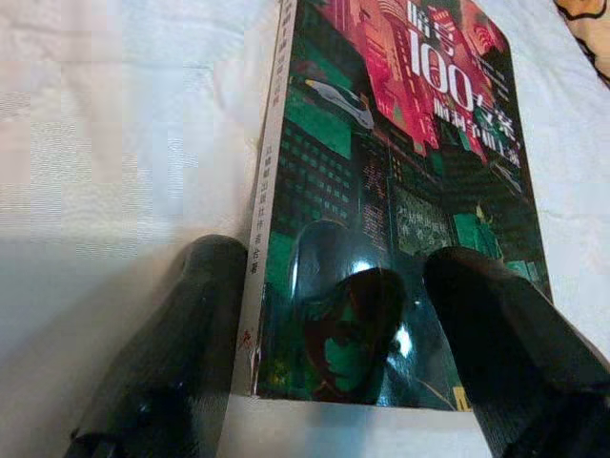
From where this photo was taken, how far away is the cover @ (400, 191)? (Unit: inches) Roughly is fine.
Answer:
5
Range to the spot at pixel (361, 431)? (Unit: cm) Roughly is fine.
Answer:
11
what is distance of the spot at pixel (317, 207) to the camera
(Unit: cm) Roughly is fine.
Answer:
11
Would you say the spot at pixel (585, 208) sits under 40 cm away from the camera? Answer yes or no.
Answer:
Yes
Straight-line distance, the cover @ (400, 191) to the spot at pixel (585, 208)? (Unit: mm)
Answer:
227
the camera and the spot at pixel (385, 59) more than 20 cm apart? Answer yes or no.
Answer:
No
